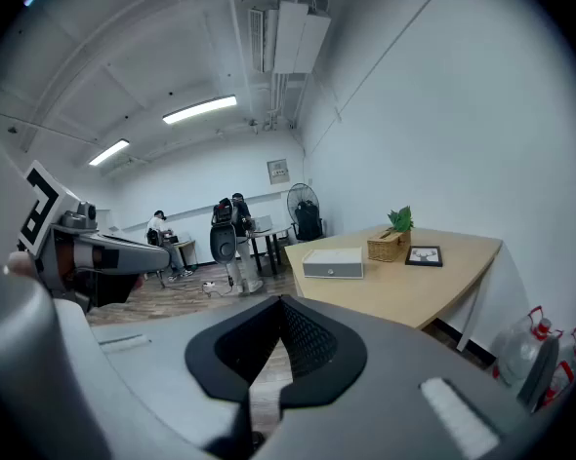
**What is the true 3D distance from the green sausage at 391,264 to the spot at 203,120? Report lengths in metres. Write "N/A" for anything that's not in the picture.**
N/A

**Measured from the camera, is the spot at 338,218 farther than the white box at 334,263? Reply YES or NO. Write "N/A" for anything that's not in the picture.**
YES

